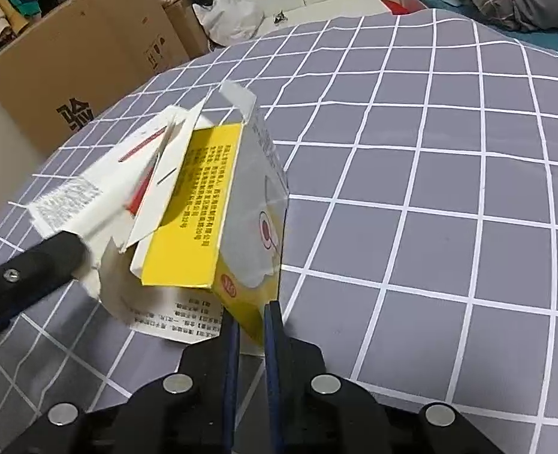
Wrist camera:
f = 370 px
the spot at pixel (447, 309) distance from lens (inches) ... 4.7
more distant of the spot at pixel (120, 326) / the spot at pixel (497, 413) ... spot at pixel (120, 326)
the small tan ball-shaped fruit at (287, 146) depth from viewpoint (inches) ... no small tan ball-shaped fruit in this image
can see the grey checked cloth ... yes
